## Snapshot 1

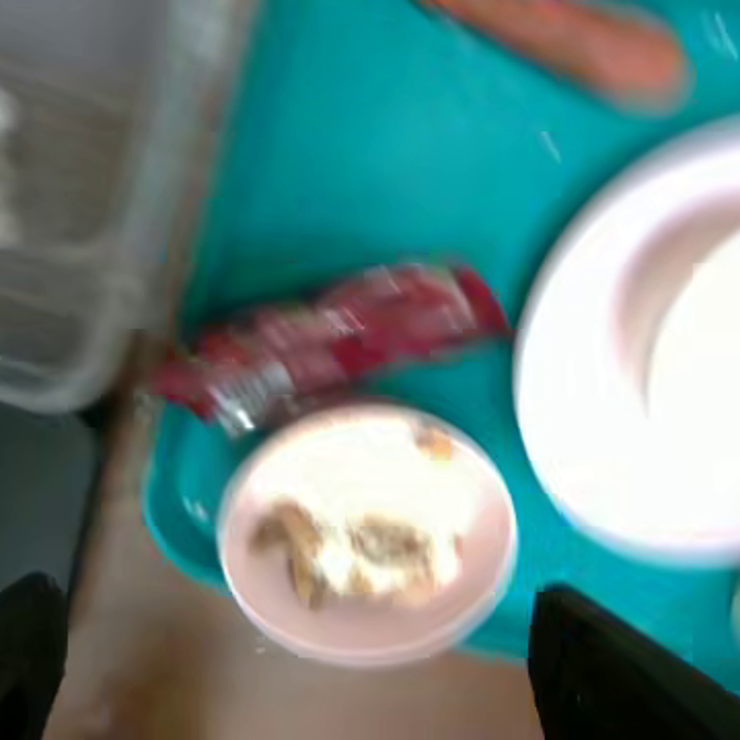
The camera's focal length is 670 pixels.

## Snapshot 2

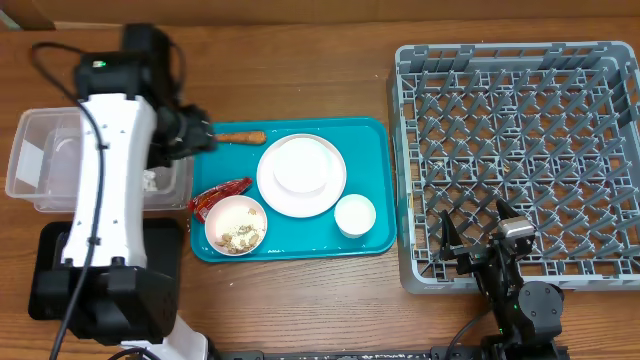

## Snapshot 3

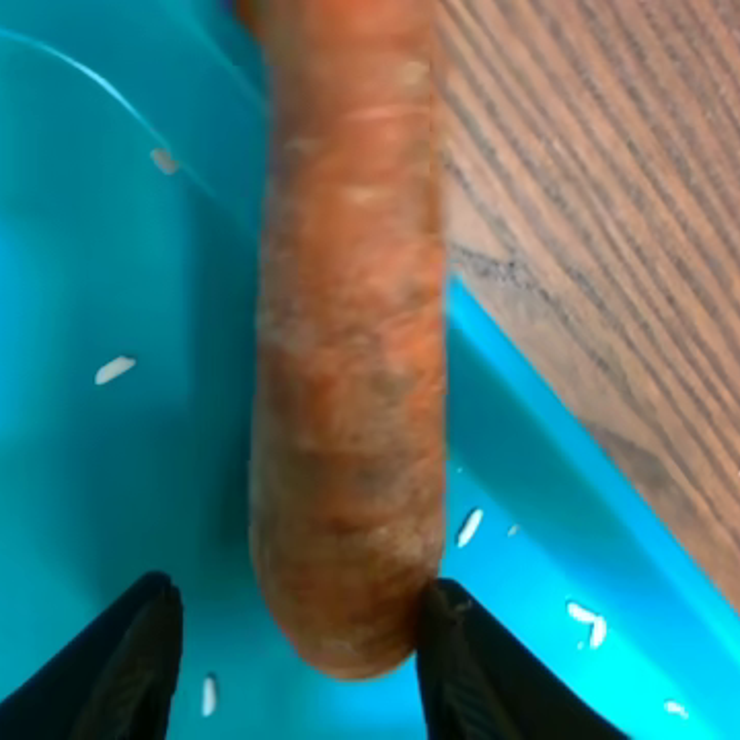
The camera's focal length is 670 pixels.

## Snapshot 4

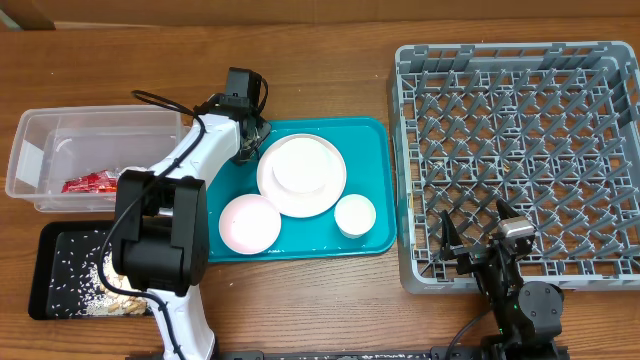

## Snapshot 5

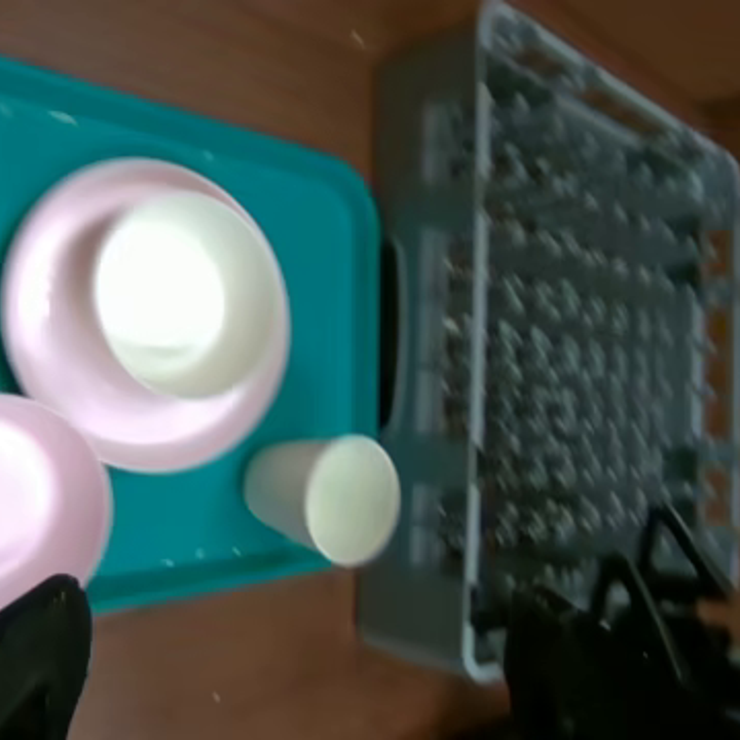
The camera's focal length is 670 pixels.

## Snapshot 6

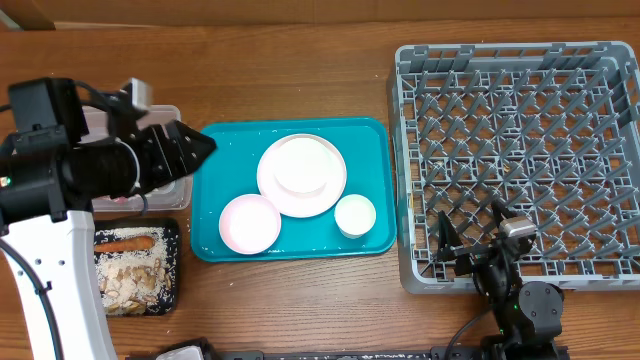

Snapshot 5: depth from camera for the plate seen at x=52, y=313 37.3 centimetres.
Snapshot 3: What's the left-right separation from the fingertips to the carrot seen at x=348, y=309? Right: 0.7 centimetres.
